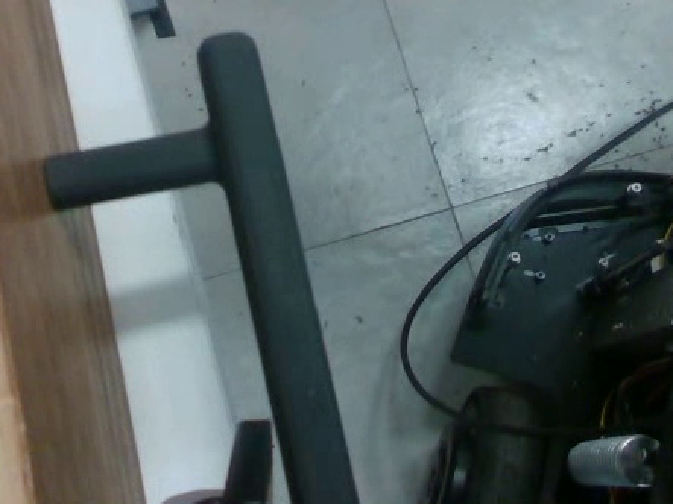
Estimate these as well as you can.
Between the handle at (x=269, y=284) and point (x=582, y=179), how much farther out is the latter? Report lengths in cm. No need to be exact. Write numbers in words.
fifty centimetres
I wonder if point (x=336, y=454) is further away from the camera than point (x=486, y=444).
no
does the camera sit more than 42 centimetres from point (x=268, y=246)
no
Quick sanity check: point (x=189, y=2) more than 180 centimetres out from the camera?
no
